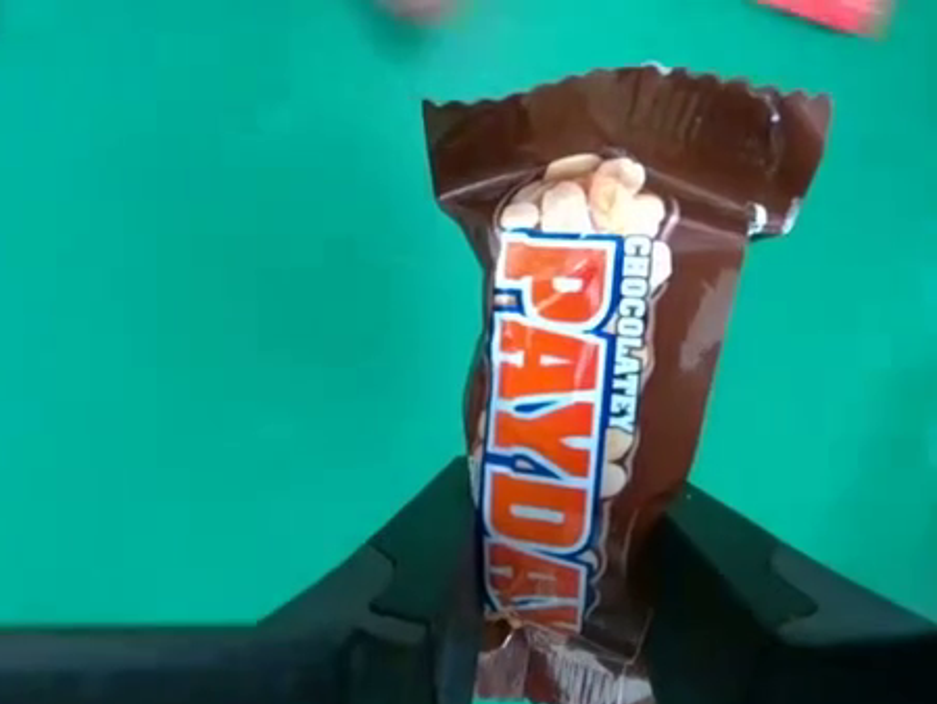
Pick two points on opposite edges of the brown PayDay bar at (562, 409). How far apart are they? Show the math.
True size ≈ 8.3 cm
Endpoints: (499, 697), (637, 68)
Size in the image = √((637 − 499)² + (697 − 68)²) = 644 px
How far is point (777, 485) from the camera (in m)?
0.24
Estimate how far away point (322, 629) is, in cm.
5.6
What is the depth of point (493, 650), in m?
0.09
